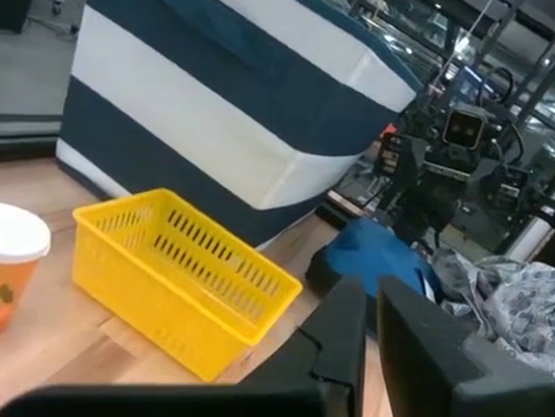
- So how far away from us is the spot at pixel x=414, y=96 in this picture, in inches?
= 20.4
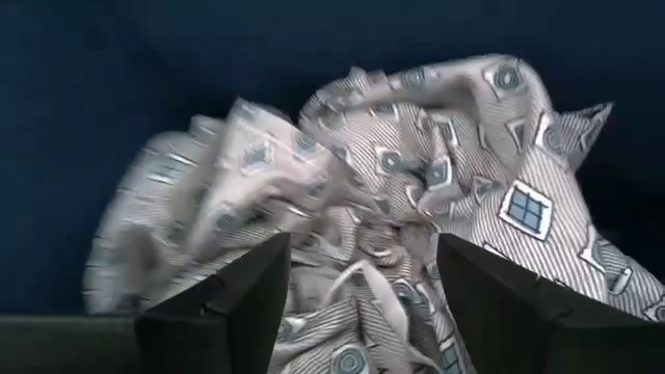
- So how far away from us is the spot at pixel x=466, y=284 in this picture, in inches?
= 3.4
